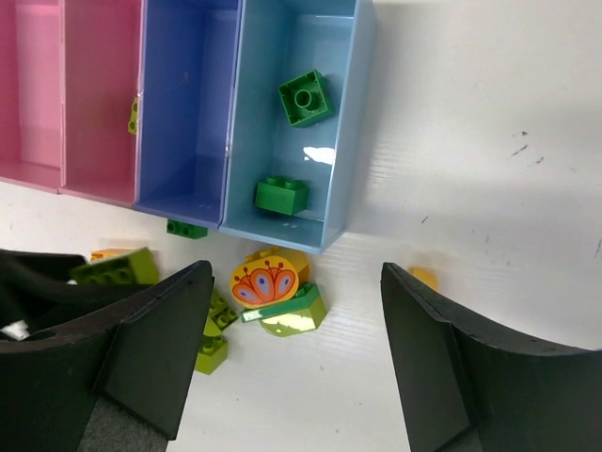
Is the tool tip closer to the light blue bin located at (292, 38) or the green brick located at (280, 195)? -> the green brick
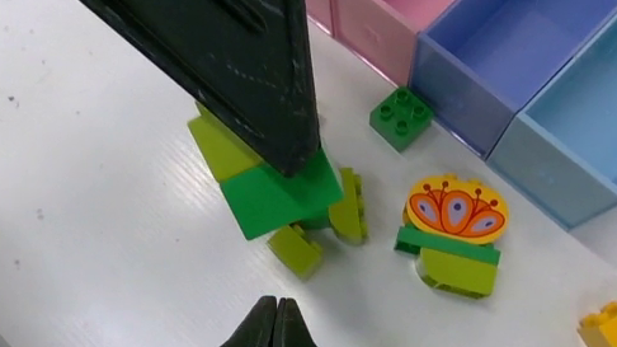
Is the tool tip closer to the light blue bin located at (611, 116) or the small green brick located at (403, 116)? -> the small green brick
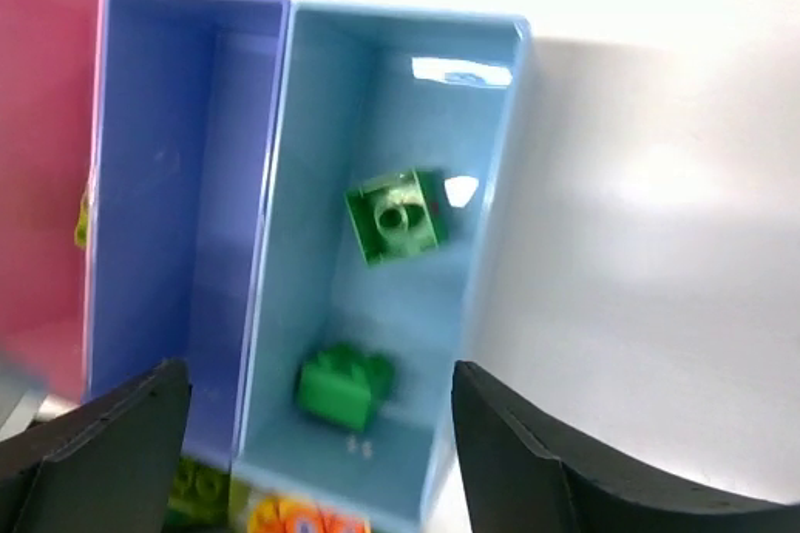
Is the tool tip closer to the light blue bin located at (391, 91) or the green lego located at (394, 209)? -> the green lego
